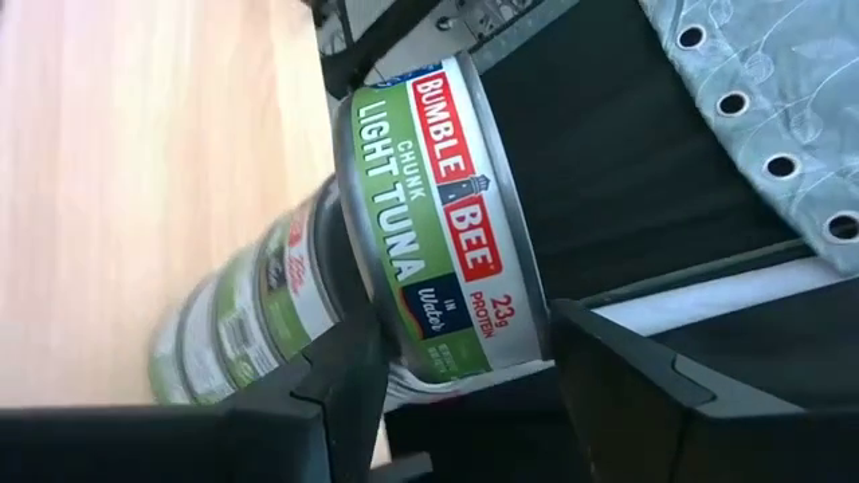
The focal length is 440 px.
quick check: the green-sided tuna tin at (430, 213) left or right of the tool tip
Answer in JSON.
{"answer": "left"}

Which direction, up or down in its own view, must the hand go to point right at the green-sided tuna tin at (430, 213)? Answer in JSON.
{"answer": "up"}

